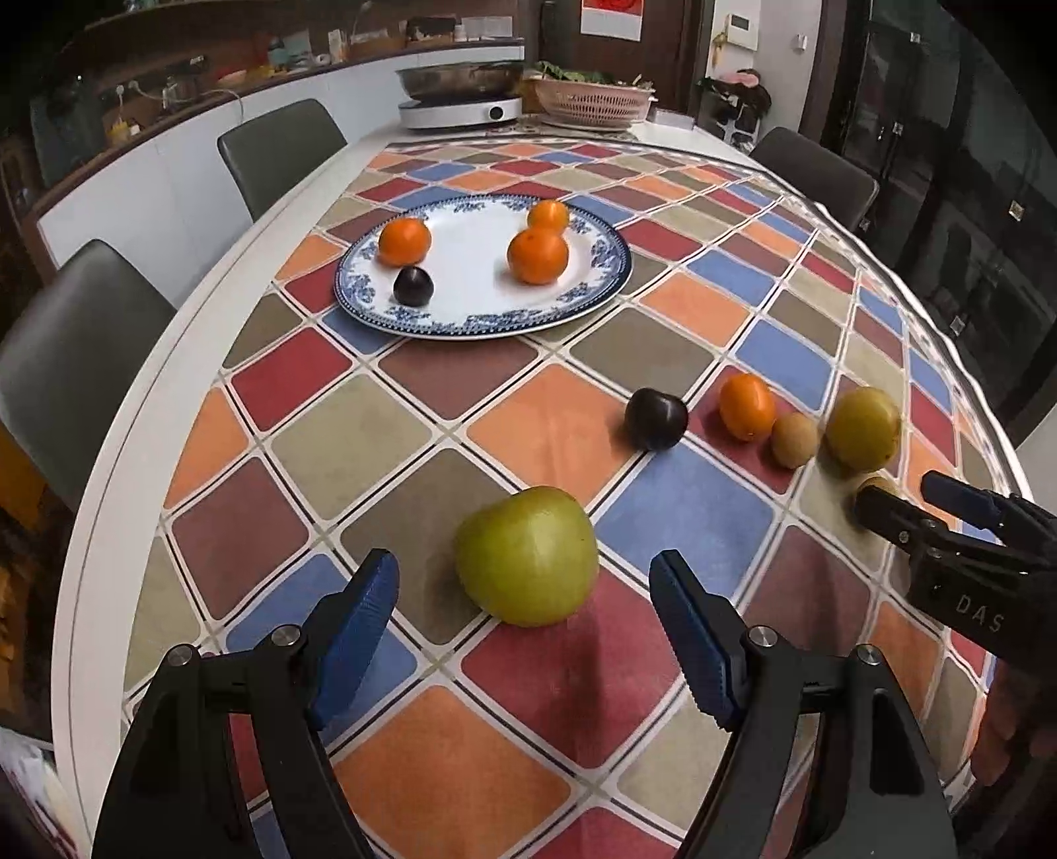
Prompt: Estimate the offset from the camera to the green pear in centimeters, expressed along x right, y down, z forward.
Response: (0.1, 3.0, 11.3)

